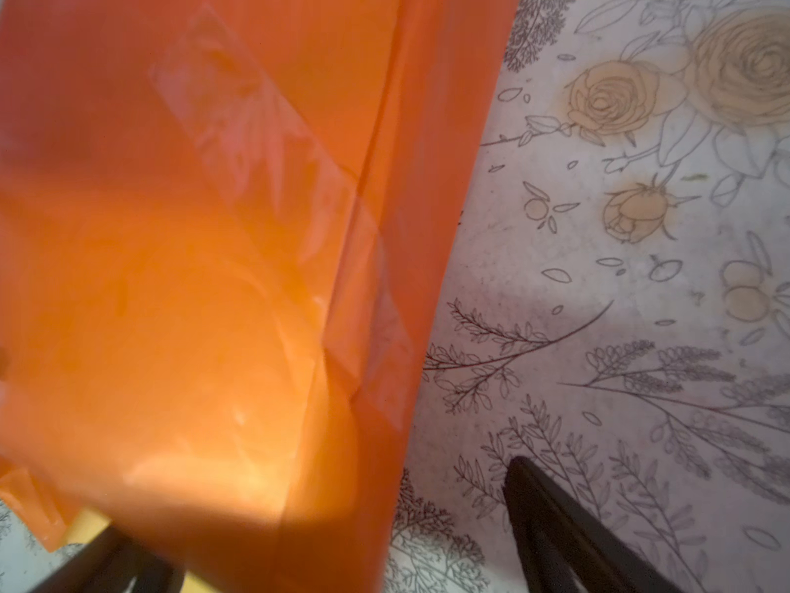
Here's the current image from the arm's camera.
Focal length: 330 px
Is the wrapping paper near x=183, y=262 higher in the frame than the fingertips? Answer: Yes.
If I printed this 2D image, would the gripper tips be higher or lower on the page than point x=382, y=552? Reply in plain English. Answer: In the 2D image, the gripper tips appear higher than point x=382, y=552.
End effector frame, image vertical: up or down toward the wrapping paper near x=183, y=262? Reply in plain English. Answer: In my own camera frame, to point at the wrapping paper near x=183, y=262 I have to go up.
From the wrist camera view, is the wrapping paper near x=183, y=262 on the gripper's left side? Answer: yes
